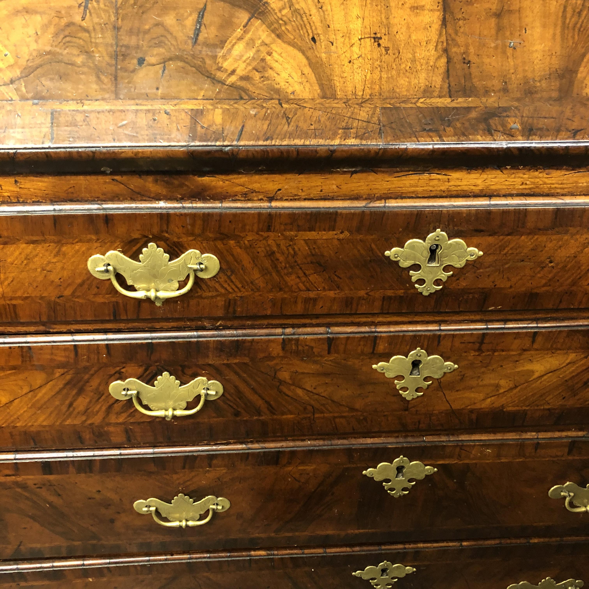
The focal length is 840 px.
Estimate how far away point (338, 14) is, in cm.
65.2
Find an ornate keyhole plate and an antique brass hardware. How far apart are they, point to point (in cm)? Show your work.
Ornate keyhole plate: at (433, 258), depth ≈ 65.0 cm
Antique brass hardware: at (153, 271), depth ≈ 63.6 cm
Gap across the image ≈ 21.3 cm
Depth gap = 65.0 - 63.6 = 1.4 cm
Straight-line distance = √(gap across the image² + depth gap²) = √(21.3² + 1.4²) = 21.3 cm
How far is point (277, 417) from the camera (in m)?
0.718
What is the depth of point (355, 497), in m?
0.767
